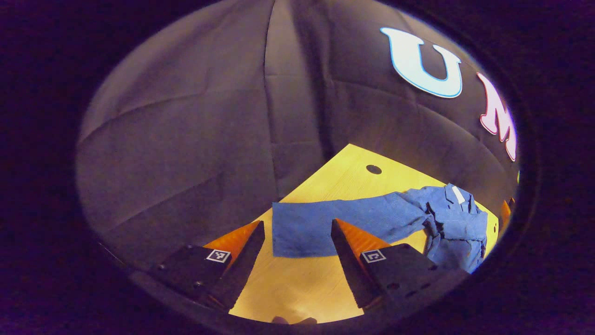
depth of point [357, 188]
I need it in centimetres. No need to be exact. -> 34 centimetres, roughly.
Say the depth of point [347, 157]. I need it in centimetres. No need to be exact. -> That's 45 centimetres.
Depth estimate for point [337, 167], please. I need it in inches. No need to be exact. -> About 16 inches.
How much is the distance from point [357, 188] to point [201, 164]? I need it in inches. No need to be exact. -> Around 21 inches.
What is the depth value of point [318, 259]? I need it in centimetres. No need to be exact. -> Somewhere near 20 centimetres.
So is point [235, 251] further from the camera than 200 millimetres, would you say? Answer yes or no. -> no
